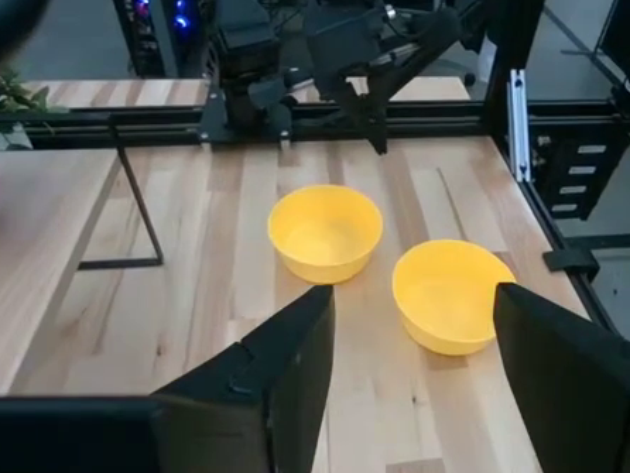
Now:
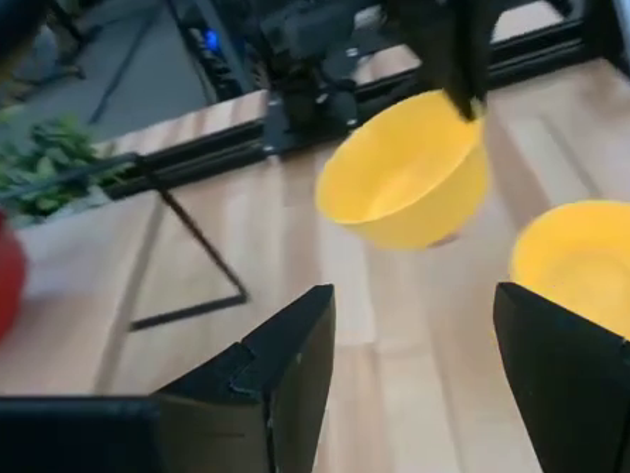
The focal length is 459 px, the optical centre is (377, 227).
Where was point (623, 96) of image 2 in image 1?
[498, 170]
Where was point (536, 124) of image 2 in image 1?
[432, 175]
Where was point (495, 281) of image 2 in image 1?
[377, 287]
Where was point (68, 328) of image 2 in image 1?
[24, 248]
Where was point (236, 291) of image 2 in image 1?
[153, 254]
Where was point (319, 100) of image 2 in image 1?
[261, 107]
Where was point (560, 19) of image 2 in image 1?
[467, 97]
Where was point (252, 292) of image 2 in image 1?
[166, 259]
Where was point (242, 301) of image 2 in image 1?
[157, 264]
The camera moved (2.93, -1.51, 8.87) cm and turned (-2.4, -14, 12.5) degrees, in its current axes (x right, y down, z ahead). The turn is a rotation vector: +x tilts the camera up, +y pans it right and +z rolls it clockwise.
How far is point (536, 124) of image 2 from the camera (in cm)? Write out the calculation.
Match in image 1: (432, 175)
Lens distortion: small
With the camera's turn undone = (432, 175) rotated by (2.4, 14, -12.5) degrees = (535, 128)
Disparity in y = 128 - 124 = 4 px, too small to triangulate
Estimated depth: about 49.4 cm
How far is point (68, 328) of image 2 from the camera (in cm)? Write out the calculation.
Match in image 1: (24, 248)
Lens distortion: small
With the camera's turn undone = (24, 248) rotated by (2.4, 14, -12.5) degrees = (186, 282)
Disparity in x = 186 - 68 = 118 px
Pixels from centre = 186 - 377 = -191 px
Depth = (focal length * move right - pixels from centre * move ahead) / disparity = (459 * 2.93 - (-191) * 8.87) / 118 = (1344.87 - (-1694.17)) / 118 = 3039.04 / 118 = 25.8 cm
